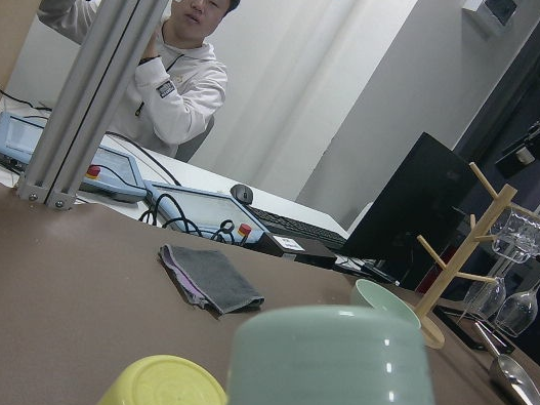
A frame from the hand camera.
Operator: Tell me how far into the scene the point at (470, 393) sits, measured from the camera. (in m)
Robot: 0.818 meters
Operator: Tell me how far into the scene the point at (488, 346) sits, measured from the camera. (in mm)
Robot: 992 millimeters
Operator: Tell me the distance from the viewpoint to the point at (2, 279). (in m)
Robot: 0.472 meters
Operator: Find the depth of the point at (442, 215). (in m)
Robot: 1.186 meters
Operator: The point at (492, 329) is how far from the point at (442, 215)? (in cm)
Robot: 31.4 centimeters
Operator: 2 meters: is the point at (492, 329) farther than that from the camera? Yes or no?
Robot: No
